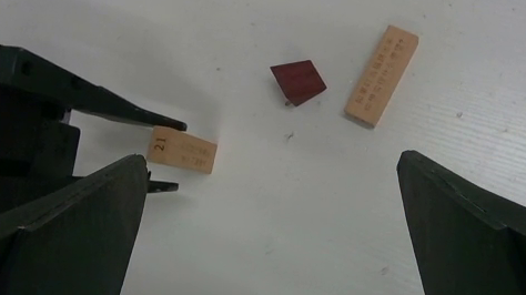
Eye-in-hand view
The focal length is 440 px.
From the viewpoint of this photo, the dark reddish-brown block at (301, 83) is 33.9 centimetres away.
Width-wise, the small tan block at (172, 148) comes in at 2.4 centimetres.
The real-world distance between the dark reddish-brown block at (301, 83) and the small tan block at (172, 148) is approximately 10.8 centimetres.
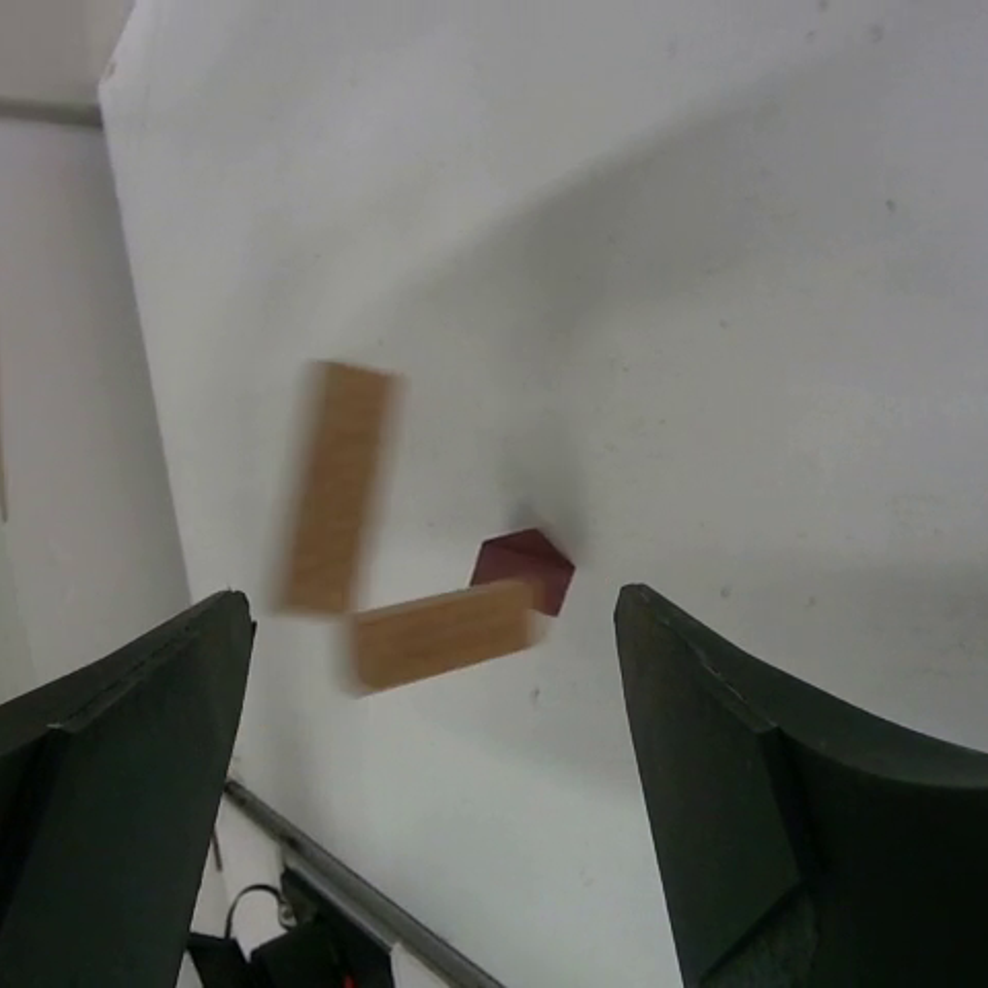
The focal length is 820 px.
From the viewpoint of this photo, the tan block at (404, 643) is 27.4 centimetres away.
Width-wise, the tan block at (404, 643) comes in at 2.6 centimetres.
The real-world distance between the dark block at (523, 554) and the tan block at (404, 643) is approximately 8.5 centimetres.
